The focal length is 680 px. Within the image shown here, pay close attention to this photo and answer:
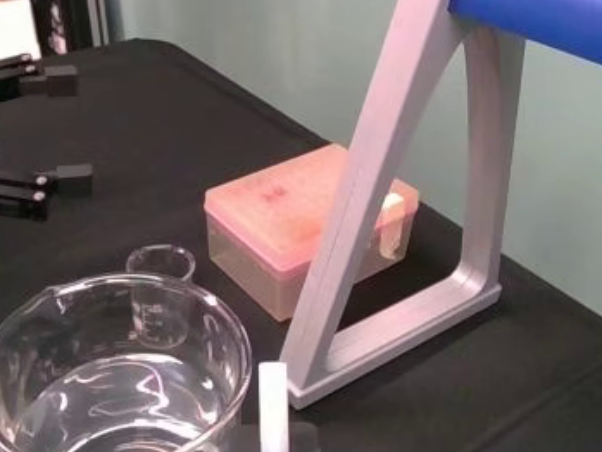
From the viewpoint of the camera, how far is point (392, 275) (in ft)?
1.522

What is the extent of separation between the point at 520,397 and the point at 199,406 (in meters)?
0.197

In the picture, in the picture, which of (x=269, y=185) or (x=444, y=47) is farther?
(x=269, y=185)

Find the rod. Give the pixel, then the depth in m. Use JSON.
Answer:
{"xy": [271, 444], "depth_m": 0.159}

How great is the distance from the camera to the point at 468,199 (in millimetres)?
400

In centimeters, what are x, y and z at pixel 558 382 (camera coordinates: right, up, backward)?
(14.2, -8.7, -39.6)

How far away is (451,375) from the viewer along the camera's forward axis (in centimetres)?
39.5

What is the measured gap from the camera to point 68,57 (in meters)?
0.738

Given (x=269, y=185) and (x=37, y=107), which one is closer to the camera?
(x=269, y=185)

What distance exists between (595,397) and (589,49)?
8.74 inches

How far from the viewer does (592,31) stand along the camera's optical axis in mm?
239

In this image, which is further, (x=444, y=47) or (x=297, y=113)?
(x=297, y=113)

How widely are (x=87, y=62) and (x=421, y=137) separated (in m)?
0.440

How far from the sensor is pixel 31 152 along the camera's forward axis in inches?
22.40

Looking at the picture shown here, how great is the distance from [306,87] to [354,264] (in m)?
0.792

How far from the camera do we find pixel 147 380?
0.284 meters

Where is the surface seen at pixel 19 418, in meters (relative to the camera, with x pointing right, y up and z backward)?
(-0.104, -0.071, -0.244)

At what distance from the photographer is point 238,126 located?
623 mm
